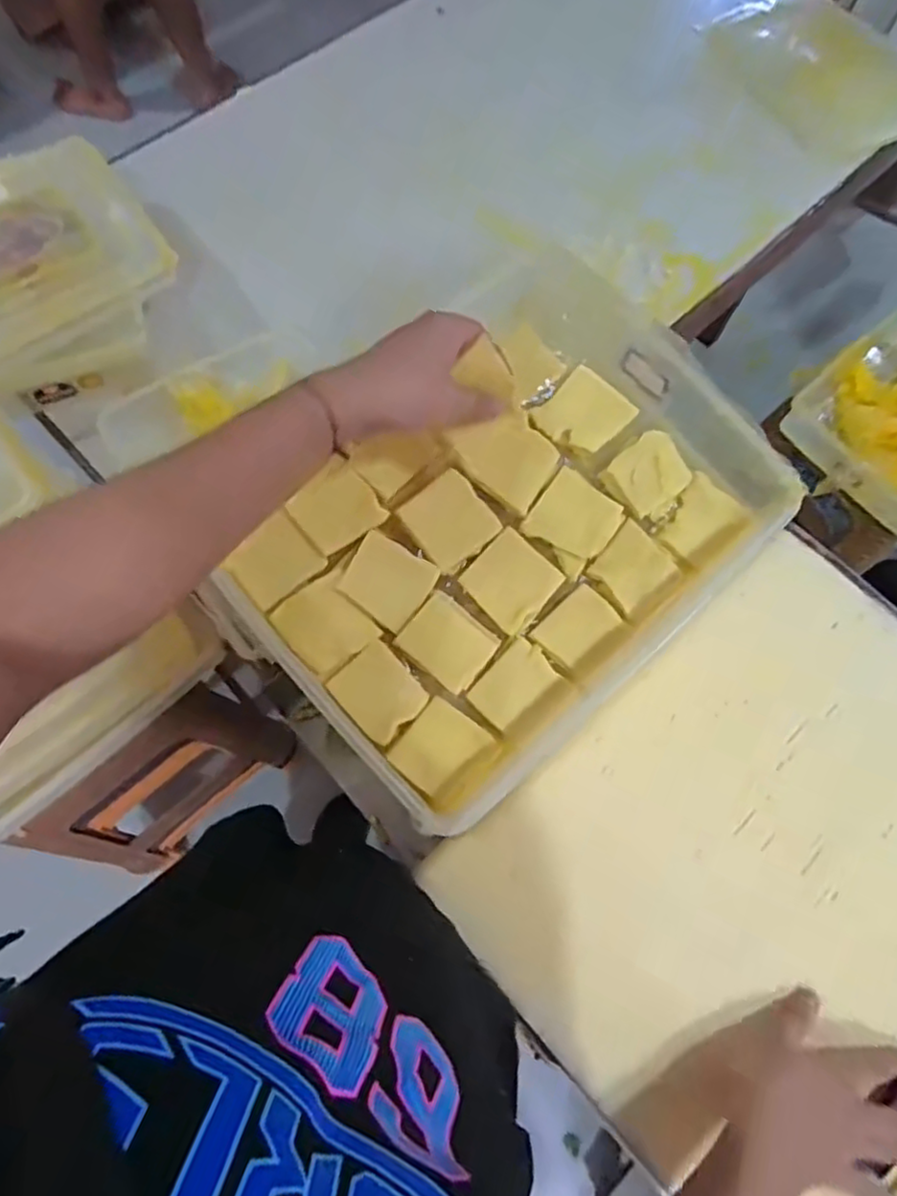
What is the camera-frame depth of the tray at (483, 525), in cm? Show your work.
Opposite edges: (319, 711), (687, 350)
Physical span across the view ~ 38.6 cm
Span in the image = sqrt((687 - 319)**2 + (711 - 350)**2) = 516 px
Focal length ~ 650 px
Distance = focal length * physical span / span in the image = 650 * 38.6 / 516 = 48.6 cm
